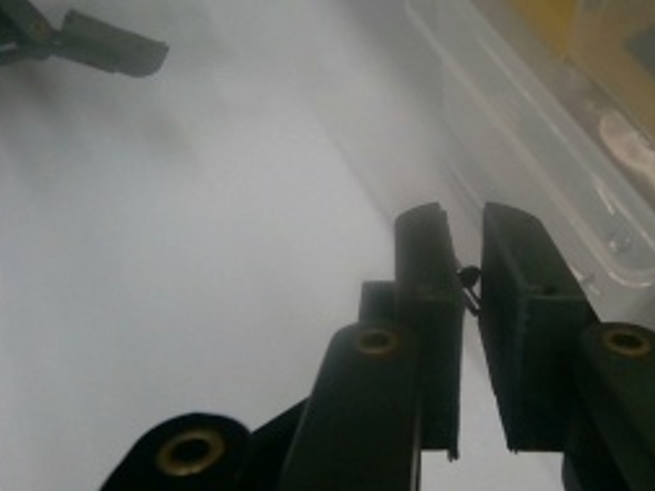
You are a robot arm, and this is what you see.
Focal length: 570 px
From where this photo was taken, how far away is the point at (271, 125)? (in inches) The camera is 11.1 inches from the point at (271, 125).
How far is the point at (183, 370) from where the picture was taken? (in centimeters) The point at (183, 370) sits about 23.9 centimeters away.
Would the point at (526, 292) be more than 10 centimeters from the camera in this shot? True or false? false
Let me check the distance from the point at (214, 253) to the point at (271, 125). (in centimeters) approx 7.0 centimeters
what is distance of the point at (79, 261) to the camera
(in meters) 0.269 meters.
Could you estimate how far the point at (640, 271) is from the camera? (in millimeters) Its depth is about 124 millimeters.
